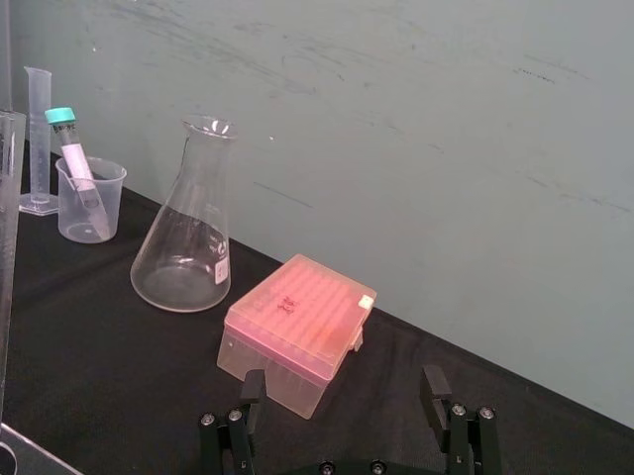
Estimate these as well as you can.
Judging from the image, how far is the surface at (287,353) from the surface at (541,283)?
Approx. 505 mm
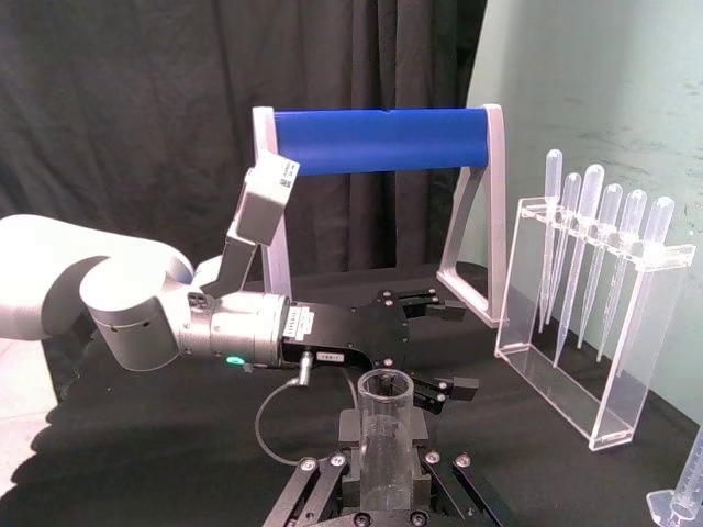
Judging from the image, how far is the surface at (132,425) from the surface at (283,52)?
Approx. 893 mm
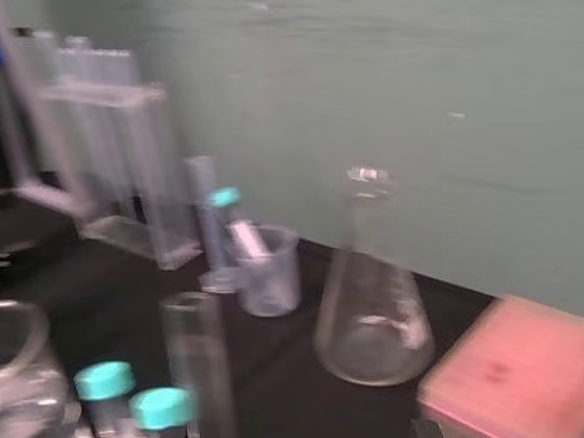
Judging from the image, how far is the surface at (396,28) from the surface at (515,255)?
Approx. 327 mm
